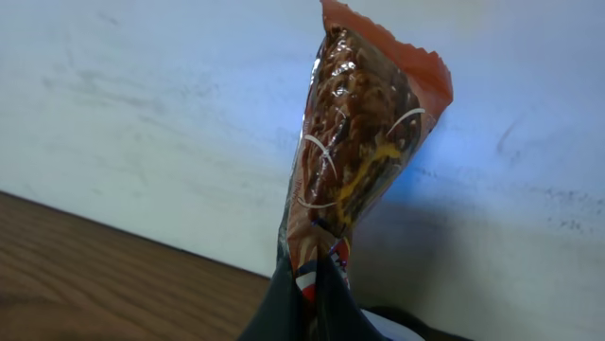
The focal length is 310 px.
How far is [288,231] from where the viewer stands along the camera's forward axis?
0.090 metres

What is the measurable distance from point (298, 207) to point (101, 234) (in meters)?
0.248

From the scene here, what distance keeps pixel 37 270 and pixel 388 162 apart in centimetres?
28.4

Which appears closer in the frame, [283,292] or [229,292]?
[283,292]

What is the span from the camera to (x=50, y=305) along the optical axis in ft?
0.719

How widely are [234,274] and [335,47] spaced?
0.207m

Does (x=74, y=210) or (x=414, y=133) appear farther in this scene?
(x=74, y=210)

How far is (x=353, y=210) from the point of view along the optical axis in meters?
0.095

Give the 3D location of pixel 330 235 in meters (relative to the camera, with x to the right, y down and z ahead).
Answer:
(0.009, 0.020, 0.093)

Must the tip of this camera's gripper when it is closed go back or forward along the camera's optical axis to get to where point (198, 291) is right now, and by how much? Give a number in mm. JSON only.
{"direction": "forward", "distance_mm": 138}

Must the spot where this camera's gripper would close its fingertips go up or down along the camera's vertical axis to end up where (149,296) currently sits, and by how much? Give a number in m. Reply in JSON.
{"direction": "down", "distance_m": 0.060}

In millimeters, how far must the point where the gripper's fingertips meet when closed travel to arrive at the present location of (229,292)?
159

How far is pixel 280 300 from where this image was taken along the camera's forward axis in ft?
0.220

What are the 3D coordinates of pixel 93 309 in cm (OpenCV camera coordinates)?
(-14.9, 10.1, 21.9)

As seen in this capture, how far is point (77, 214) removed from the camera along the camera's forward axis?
0.896ft

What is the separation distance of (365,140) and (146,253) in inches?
9.17

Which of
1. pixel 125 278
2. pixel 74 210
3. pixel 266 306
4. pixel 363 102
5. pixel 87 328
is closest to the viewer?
pixel 266 306

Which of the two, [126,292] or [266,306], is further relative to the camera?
[126,292]

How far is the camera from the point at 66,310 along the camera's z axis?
0.218 m

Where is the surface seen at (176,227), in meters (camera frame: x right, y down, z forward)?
(-0.096, 0.046, 0.238)

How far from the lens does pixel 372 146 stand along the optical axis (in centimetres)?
9.1

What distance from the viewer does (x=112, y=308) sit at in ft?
0.723

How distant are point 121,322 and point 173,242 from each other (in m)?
0.064

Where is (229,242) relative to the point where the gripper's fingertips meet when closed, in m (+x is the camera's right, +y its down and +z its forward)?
(-0.052, 0.019, 0.133)

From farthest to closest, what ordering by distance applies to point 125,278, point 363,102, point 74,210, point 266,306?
point 74,210 → point 125,278 → point 363,102 → point 266,306

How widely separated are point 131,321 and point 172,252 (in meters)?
0.057

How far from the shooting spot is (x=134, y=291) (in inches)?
9.04
